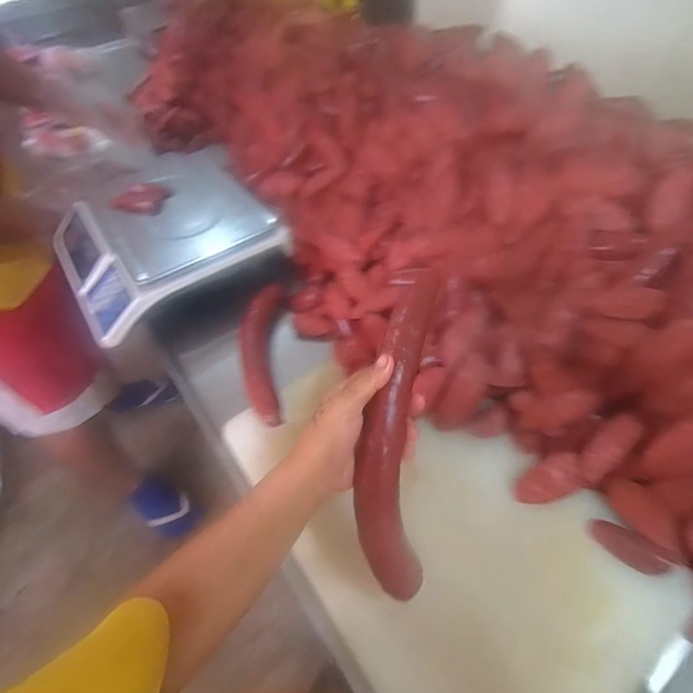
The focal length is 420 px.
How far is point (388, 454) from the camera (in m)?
0.336
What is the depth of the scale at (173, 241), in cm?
73.6
